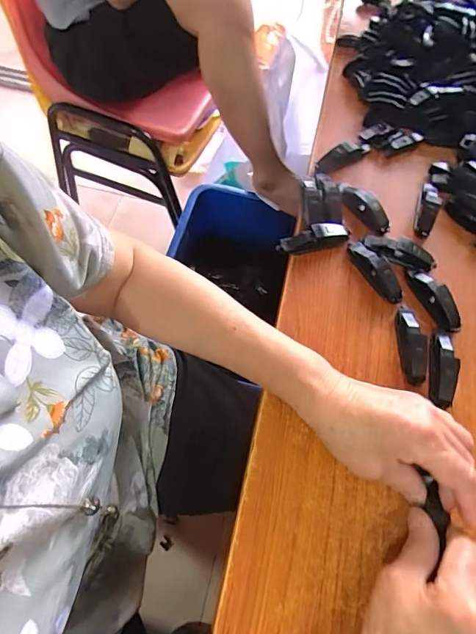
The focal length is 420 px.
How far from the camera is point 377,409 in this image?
314mm

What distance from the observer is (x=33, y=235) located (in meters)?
0.254

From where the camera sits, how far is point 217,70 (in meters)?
0.608

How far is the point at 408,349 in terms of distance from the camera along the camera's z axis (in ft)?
1.285

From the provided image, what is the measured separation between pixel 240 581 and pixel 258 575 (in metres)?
0.014

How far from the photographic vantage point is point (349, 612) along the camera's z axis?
1.008 feet

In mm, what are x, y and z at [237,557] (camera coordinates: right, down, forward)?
(0, 185, 321)

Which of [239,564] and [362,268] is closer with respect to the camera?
[239,564]

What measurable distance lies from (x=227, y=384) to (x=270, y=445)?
0.418 feet

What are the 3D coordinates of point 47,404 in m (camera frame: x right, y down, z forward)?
(-0.113, 0.052, 0.248)

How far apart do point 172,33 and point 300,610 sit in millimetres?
701

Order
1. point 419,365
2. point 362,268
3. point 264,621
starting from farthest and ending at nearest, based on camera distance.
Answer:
1. point 362,268
2. point 419,365
3. point 264,621

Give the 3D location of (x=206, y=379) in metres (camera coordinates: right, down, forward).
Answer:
(-0.036, 0.071, 0.476)

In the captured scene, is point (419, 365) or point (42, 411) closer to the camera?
point (42, 411)

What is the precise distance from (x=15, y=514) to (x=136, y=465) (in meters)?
0.197

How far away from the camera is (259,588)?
1.024 feet

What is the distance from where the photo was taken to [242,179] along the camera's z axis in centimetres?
98.9

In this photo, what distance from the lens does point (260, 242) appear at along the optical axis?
0.888 metres

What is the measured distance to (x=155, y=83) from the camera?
0.709 meters

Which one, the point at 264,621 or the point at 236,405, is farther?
the point at 236,405

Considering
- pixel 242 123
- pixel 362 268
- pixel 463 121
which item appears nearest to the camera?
pixel 362 268

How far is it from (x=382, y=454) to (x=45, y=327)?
24.9 centimetres

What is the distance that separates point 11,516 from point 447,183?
0.532 metres
